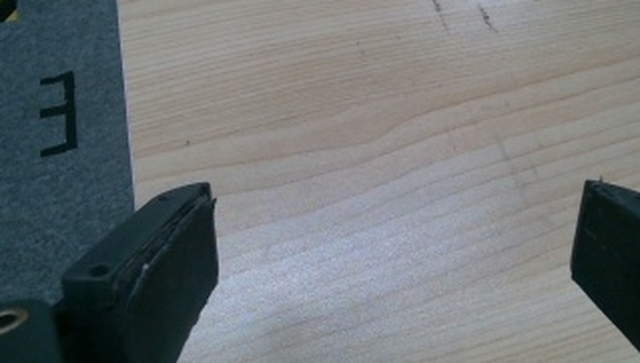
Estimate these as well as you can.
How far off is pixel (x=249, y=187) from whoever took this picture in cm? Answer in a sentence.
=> It's roughly 17.5 centimeters from the lens.
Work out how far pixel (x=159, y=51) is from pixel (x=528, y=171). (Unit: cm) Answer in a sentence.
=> My estimate is 17.1 centimeters.
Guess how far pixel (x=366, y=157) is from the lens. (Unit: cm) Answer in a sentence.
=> Pixel (x=366, y=157) sits about 17.8 centimeters away.
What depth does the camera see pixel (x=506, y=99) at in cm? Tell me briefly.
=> Maybe 18.5 centimeters.
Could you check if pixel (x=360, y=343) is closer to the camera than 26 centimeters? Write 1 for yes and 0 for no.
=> 1
